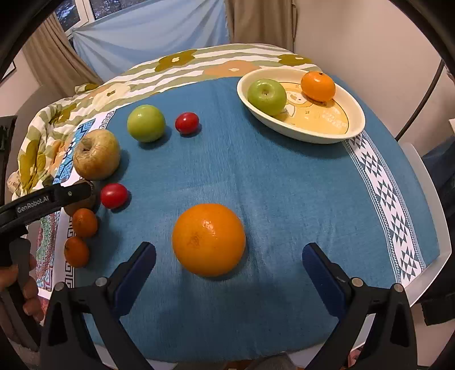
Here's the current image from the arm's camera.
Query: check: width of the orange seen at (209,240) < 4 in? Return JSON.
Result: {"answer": true}
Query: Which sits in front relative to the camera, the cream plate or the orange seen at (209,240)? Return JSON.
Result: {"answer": "orange"}
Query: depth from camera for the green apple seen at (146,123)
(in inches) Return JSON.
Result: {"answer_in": 7.5}
